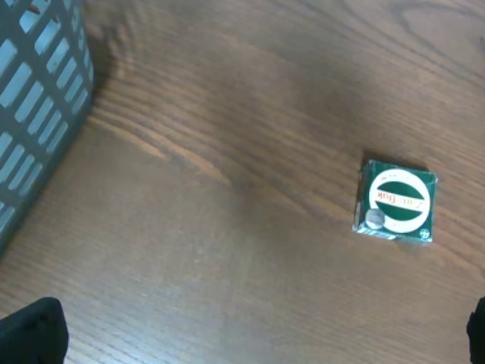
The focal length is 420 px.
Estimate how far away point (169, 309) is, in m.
0.343
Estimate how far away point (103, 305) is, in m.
0.338
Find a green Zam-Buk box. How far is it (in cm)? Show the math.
Pixel: (396, 188)
Edge pixels: (358, 197), (432, 206)
Size in pixels = sqrt((432 - 358)**2 + (206 - 197)**2) = 75 px
Physical size ~ 6.5 cm
Distance = focal length * physical size / size in pixels = 420 * 6.5 / 75 = 36.4 cm
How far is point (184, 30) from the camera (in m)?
0.419
